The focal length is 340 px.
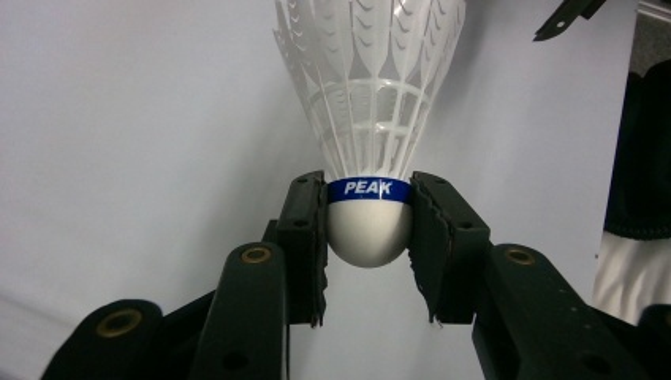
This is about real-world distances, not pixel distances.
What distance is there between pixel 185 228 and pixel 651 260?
31.2 centimetres

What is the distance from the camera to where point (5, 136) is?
0.227m

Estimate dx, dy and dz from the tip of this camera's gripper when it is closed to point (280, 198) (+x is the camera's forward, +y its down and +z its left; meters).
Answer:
(0.105, -0.002, 0.044)

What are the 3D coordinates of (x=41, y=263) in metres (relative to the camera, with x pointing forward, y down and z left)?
(0.205, 0.044, 0.177)

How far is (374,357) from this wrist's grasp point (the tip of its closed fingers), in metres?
0.121

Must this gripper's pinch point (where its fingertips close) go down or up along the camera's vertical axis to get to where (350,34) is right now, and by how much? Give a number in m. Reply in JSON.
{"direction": "up", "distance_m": 0.046}

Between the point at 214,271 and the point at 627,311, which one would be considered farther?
the point at 627,311

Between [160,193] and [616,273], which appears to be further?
[616,273]

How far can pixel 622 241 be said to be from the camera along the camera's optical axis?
0.813ft

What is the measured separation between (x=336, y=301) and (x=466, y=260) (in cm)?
14.0

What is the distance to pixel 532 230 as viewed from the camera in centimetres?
21.7

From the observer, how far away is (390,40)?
0.086 m

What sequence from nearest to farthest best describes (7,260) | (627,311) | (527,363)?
(527,363) → (7,260) → (627,311)

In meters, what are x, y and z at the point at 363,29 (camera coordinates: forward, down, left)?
(0.085, -0.040, -0.007)

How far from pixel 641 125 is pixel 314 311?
1.021 ft

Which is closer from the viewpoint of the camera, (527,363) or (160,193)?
(527,363)

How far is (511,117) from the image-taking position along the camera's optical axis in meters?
0.238

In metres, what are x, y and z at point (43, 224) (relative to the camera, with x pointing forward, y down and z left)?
(0.211, 0.021, 0.181)

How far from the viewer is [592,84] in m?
0.246

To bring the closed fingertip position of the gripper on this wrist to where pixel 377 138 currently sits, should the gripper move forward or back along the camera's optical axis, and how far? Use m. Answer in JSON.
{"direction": "back", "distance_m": 0.023}

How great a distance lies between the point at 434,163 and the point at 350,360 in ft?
0.432

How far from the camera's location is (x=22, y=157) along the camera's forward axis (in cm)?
22.3

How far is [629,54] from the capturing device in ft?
0.832

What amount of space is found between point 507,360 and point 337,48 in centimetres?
7.8

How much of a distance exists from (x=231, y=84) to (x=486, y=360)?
0.227 metres

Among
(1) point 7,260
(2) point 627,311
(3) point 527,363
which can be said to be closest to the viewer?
(3) point 527,363

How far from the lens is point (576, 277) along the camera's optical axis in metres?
0.210
